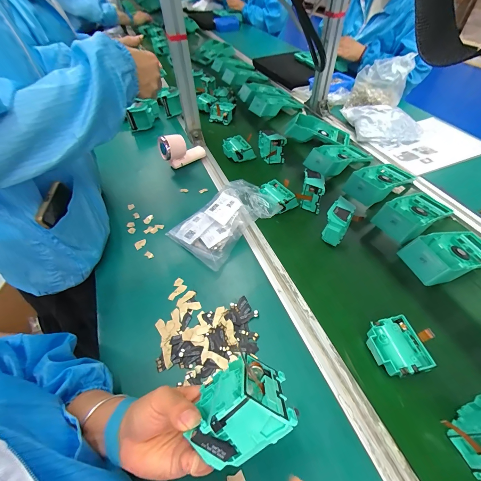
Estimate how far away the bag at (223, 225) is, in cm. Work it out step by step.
Opposite edges: (190, 253), (259, 187)
Actual size ≈ 19.9 cm
Apparent size = √((259 - 190)² + (253 - 187)²) = 95 px
Focal length ≈ 260 px
Distance = focal length · actual size / apparent size = 260 · 19.9 / 95 = 54.5 cm
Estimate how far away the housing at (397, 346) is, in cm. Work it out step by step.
Opposite edges: (379, 320), (413, 374)
Actual size ≈ 9.4 cm
Apparent size = √((413 - 379)² + (374 - 320)²) = 64 px
Distance = focal length · actual size / apparent size = 260 · 9.4 / 64 = 38.2 cm
